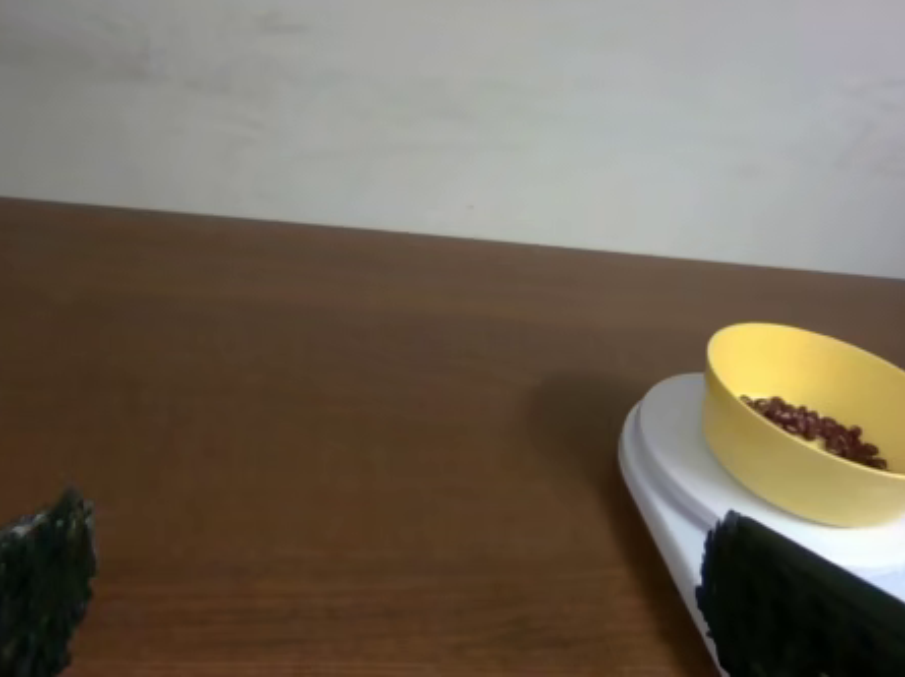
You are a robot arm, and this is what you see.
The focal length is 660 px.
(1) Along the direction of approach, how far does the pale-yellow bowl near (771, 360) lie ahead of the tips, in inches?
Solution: 9.9 in
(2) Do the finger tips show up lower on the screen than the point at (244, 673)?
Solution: No
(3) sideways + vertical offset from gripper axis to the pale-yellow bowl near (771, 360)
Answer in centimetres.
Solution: Right by 20.5 cm and down by 11.6 cm
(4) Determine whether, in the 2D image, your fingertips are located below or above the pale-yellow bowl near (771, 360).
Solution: Below
